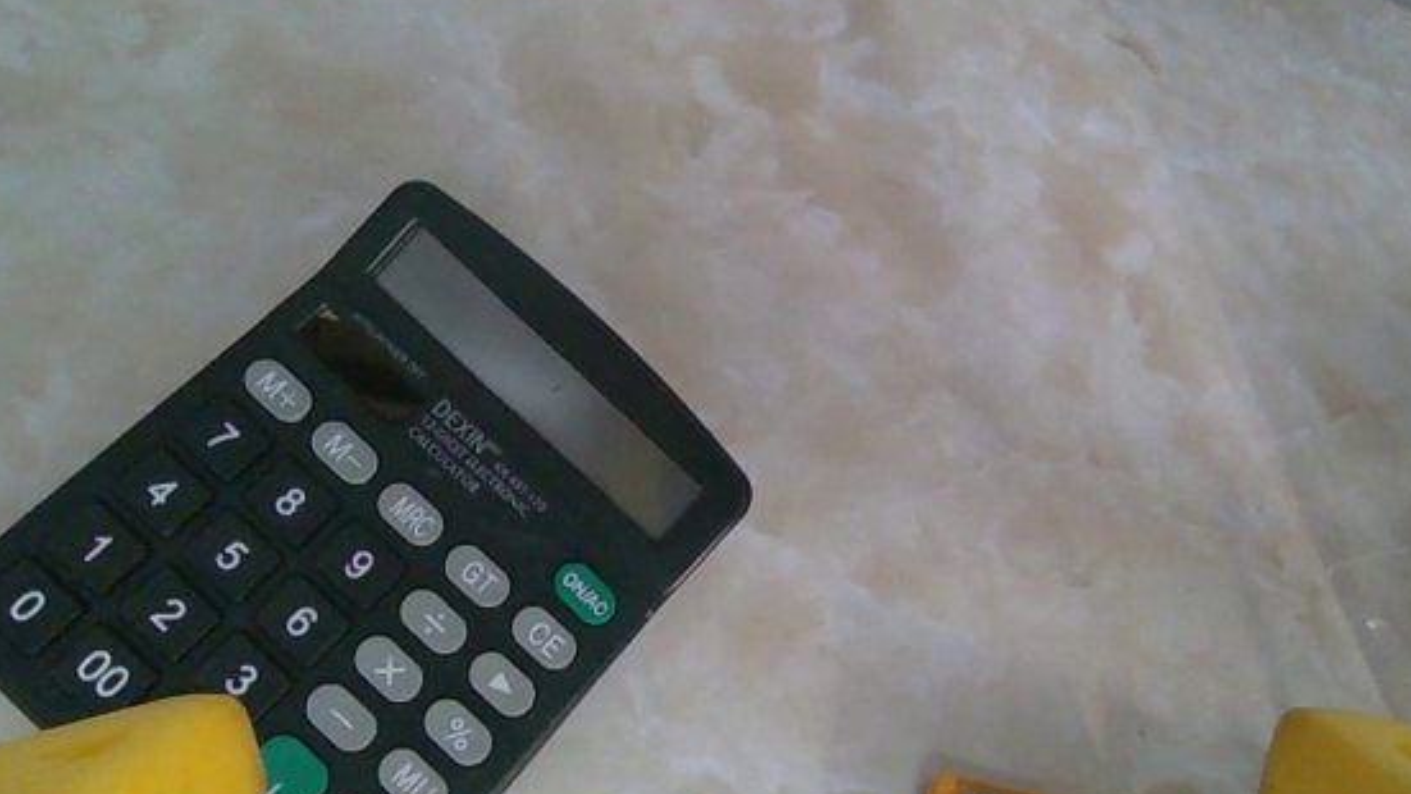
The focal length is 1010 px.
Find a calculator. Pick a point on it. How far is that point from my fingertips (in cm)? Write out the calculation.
Where the fingertips would meet: pixel (760, 755), depth ≈ 9.4 cm
Calculator: pixel (400, 521), depth ≈ 23.6 cm
Ahead = object depth - fingertip depth = 23.6 - 9.4 = 14.2 cm
Right of the fingertips ≈ -8.3 cm
Down from the fingertips ≈ -0.3 cm
Straight-line distance = √(ahead² + right² + down²) = √(14.2² + (-8.3)² + (-0.3)²) = 16.5 cm
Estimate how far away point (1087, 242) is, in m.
0.383
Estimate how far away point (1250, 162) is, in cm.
43.5
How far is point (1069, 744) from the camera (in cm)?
30.6
